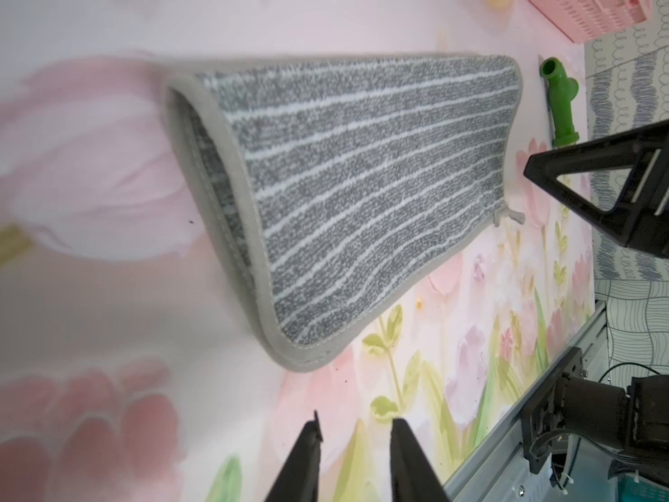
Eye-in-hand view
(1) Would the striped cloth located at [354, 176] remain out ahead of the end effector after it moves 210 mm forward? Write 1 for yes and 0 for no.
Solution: 0
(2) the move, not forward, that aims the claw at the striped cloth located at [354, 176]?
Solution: 1 mm left and 55 mm up, then it's aligned.
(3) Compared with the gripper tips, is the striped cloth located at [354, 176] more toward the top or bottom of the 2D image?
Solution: The striped cloth located at [354, 176] is closer to the top edge than the gripper tips.
